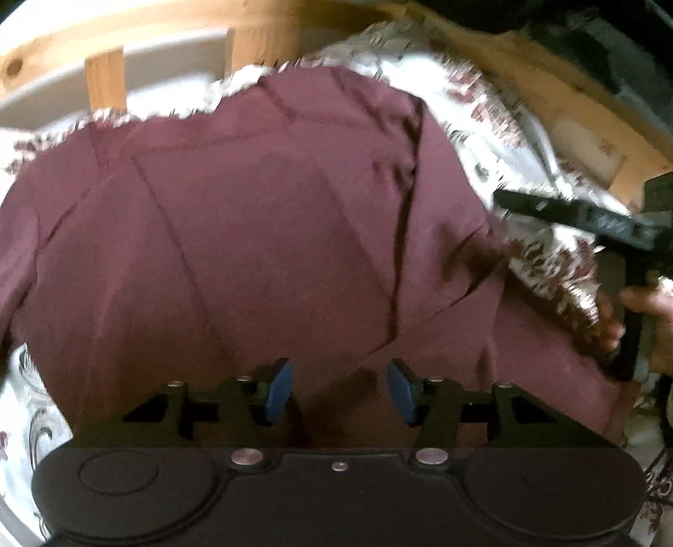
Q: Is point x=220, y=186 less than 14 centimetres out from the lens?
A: No.
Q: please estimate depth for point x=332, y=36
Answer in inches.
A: Somewhere near 14.9 inches.
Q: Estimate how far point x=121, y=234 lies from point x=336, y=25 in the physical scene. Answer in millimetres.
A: Just about 447 millimetres.
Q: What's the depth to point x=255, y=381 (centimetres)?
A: Around 10.3 centimetres.
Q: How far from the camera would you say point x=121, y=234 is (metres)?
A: 0.172 metres, roughly.
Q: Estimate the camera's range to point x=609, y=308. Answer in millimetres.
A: It's roughly 190 millimetres from the lens.
